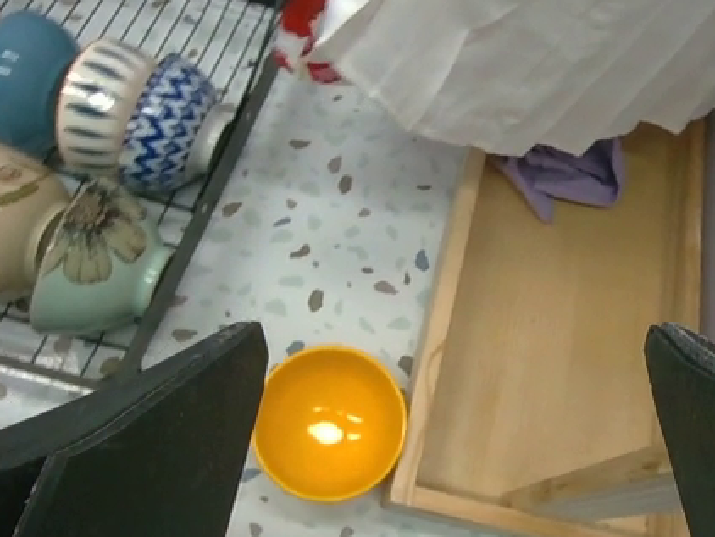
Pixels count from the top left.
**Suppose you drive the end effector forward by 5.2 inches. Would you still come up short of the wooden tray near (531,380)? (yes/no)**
yes

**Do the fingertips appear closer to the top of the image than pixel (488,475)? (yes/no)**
Yes.

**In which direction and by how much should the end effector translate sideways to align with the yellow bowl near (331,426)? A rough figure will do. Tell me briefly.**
I'd say 4 inches to the left.

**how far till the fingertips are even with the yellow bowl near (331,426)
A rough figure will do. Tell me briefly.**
Looks like 6 inches.

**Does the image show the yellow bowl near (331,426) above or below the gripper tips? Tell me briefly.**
In the image, the yellow bowl near (331,426) is below the gripper tips.

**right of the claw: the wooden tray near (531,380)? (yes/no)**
yes

